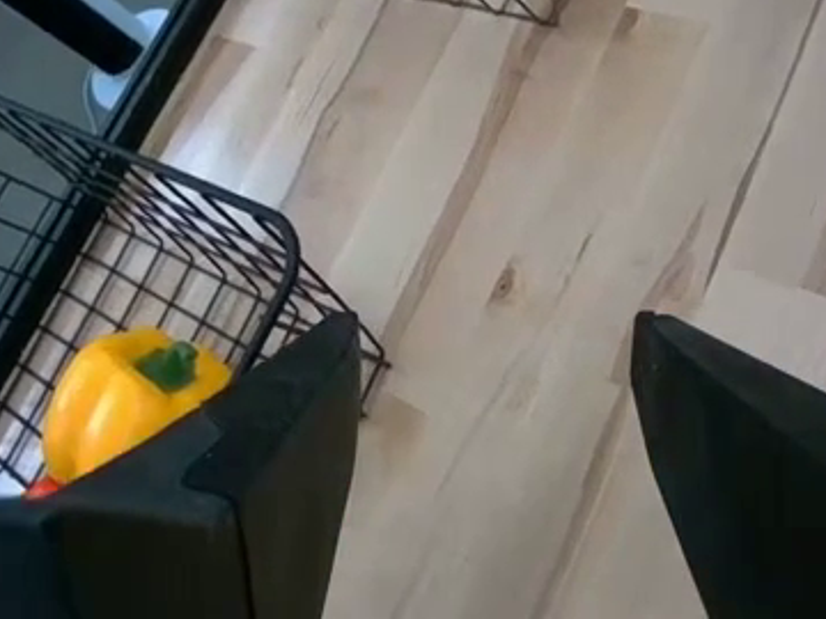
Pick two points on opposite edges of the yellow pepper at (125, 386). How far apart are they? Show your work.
Physical size ~ 7.6 cm
Endpoints: (44, 437), (192, 345)
Size in pixels = sqrt((192 - 44)**2 + (437 - 345)**2) = 174 px
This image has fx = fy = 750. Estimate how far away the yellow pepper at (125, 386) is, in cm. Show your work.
Depth = focal length * physical size / size in pixels = 750 * 7.6 / 174 = 32.8 cm
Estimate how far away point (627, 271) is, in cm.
32.4
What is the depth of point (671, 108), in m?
0.343
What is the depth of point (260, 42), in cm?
47.7
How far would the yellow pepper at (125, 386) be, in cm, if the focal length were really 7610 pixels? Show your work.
Depth = focal length * physical size / size in pixels = 7610 * 7.6 / 174 = 332.4 cm
